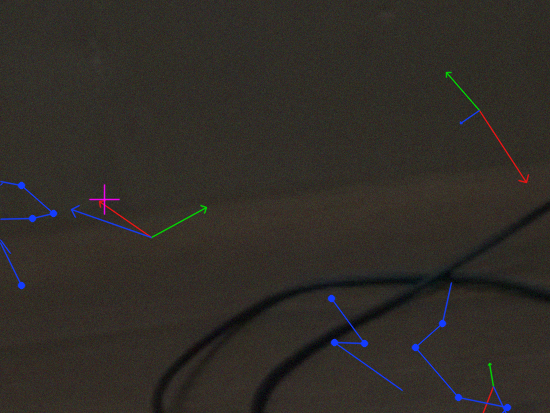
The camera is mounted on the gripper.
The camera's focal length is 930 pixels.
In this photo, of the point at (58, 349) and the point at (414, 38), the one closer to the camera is the point at (58, 349).
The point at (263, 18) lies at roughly 60 centimeters from the camera.
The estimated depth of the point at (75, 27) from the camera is 61 centimeters.
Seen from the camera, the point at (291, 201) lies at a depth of 63 centimeters.
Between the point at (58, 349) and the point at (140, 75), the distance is 20 centimeters.
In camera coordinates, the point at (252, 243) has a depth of 58 centimeters.
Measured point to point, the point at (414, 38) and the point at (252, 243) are 17 centimeters apart.
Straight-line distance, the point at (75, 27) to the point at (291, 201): 19 centimeters.
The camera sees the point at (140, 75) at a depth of 62 centimeters.
